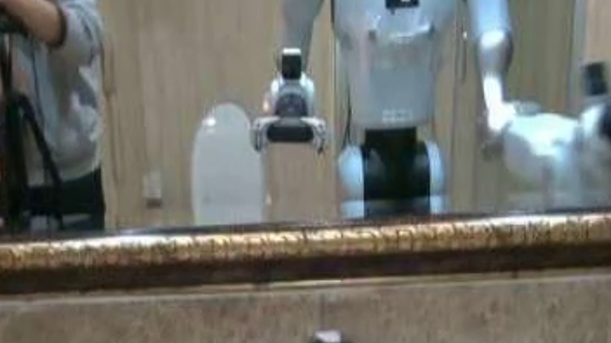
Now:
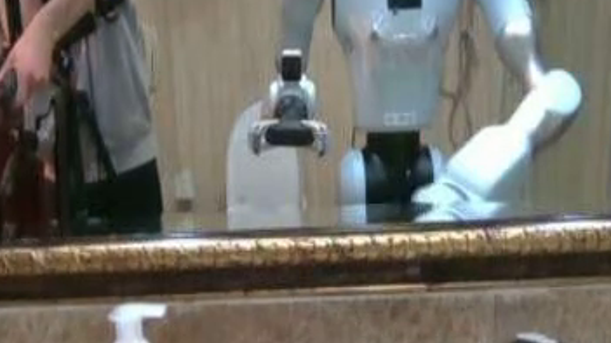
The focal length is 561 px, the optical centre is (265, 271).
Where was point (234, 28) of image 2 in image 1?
[199, 29]
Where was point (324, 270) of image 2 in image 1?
[153, 271]
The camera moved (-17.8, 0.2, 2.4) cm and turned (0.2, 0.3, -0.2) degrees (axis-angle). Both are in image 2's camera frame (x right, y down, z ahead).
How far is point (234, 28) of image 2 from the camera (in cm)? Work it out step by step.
Match in image 1: (199, 29)
Lens distortion: small, but non-square pixels can throw off triangulation
Estimated depth ≈ 265.5 cm
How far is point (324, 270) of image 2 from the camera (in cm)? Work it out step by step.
Match in image 1: (153, 271)
Lens distortion: small
Corrected for the turn = (153, 271) rotated by (-0.2, -0.3, 0.2) degrees = (150, 273)
Disparity in x = 150 - 324 = -174 px
Pixels from centre = 150 - 265 = -115 px
Depth = (focal length · move right - pixels from centre · move ahead) / disparity = (561 · (-17.8) - (-115) · 2.4) / (-174) = (-9985.8 - (-276)) / (-174) = -9709.8 / (-174) = 55.8 cm
